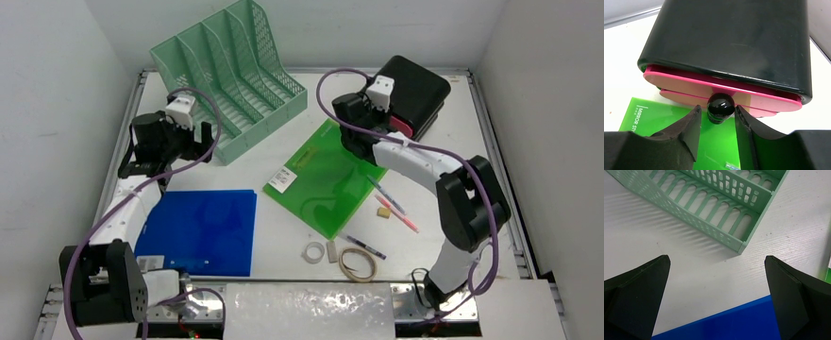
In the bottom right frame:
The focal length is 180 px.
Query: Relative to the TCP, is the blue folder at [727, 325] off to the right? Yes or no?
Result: yes
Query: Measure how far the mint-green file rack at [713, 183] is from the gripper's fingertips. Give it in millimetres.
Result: 188 millimetres
